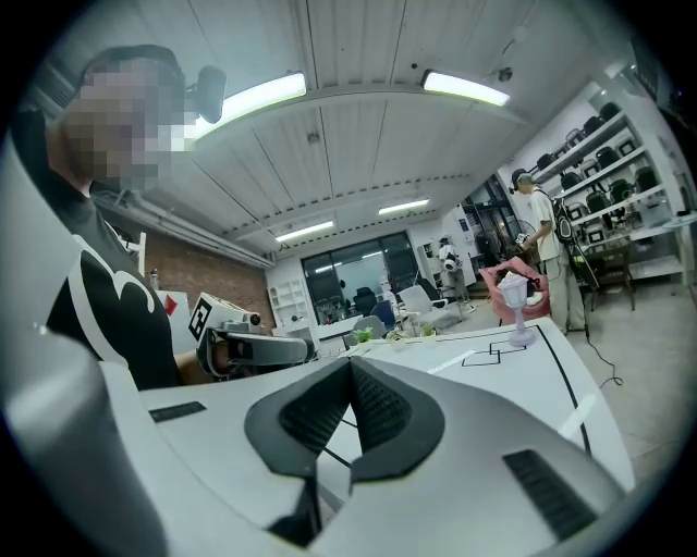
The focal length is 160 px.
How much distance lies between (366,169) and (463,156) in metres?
1.993

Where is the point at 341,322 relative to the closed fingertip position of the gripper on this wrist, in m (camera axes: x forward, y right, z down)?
(4.180, -0.223, 1.163)

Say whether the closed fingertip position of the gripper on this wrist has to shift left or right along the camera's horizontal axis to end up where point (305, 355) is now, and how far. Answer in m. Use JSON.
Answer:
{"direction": "left", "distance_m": 0.041}

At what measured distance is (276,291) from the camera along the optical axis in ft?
14.380

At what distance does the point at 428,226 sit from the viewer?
15.499ft

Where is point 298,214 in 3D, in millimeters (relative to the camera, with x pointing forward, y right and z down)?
(2986, -988, -1209)

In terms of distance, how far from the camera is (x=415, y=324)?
217.2 centimetres

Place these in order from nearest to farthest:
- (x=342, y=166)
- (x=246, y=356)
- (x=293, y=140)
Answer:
1. (x=246, y=356)
2. (x=293, y=140)
3. (x=342, y=166)

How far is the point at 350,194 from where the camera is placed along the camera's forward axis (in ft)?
9.990

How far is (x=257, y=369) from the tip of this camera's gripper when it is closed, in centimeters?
14.1

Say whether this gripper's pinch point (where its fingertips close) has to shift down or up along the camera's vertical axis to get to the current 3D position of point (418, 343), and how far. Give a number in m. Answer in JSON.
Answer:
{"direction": "down", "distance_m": 0.209}

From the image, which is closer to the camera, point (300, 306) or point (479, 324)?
point (479, 324)

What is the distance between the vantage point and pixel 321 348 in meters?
3.726

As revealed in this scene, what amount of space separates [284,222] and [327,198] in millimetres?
951

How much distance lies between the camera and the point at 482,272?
1785 mm

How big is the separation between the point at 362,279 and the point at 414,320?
248.7 centimetres

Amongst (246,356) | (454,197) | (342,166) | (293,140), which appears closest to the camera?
(246,356)

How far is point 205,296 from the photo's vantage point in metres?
0.186

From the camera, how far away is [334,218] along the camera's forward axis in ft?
12.410

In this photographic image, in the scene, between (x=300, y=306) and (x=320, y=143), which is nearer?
(x=320, y=143)

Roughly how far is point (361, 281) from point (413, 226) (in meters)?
2.331

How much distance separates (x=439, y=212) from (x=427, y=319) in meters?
4.106

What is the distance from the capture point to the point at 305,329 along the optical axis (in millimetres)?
4060

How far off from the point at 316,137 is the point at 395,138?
112.9cm

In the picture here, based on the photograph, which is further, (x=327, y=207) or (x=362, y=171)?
(x=327, y=207)

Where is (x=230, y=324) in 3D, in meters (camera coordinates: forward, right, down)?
(0.186, -0.159, 0.063)

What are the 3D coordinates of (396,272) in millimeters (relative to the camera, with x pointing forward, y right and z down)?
(4537, 1328, -133)
